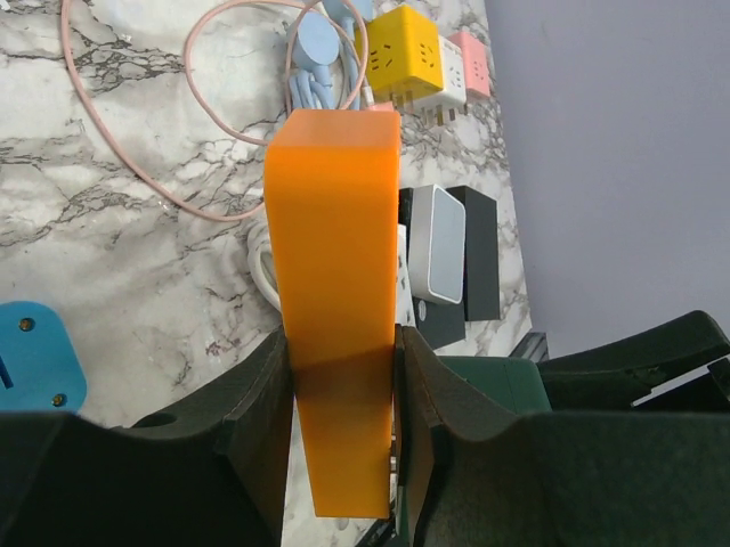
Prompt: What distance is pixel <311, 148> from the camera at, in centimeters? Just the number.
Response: 9.8

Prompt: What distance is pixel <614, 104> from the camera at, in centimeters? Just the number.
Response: 63.5

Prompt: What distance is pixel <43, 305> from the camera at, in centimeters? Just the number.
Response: 19.1

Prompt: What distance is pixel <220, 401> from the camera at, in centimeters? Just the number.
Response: 8.5

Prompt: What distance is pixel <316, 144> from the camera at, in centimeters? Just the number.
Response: 10.0

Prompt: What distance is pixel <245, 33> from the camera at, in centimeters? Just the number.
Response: 30.5

